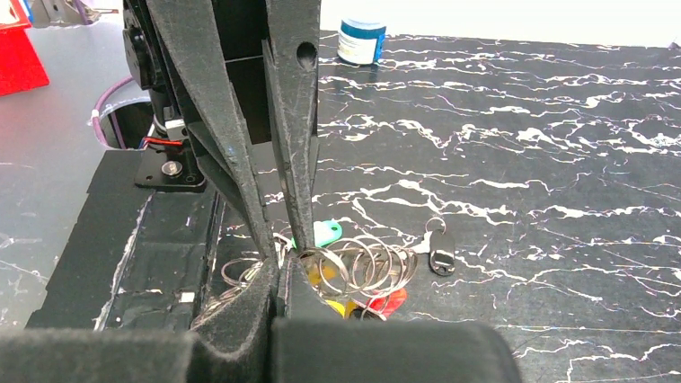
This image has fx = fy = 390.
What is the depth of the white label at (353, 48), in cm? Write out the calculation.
Actual size: about 5.1 cm
Endpoints: (339, 45), (374, 53)
Apparent size = sqrt((374 - 339)^2 + (53 - 45)^2) = 36 px
Distance from the camera = focal length * actual size / apparent size = 390 * 5.1 / 36 = 55.2 cm
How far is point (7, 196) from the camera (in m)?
0.366
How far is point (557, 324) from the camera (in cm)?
30.6
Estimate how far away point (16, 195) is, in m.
0.367
